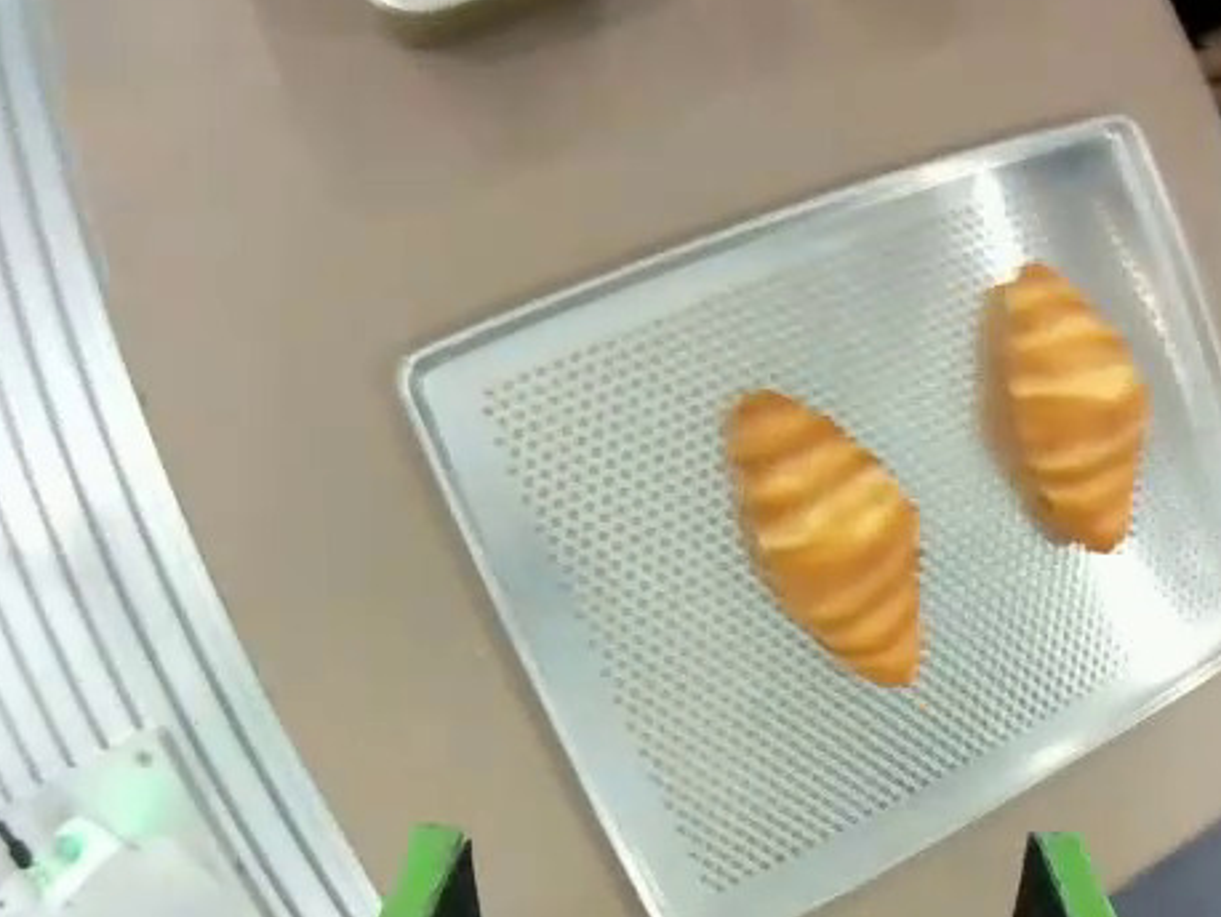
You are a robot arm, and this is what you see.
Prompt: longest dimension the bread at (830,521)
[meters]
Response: about 0.146m

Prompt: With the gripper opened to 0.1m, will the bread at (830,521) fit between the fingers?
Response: yes

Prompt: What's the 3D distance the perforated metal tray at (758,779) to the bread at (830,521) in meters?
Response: about 0.131m

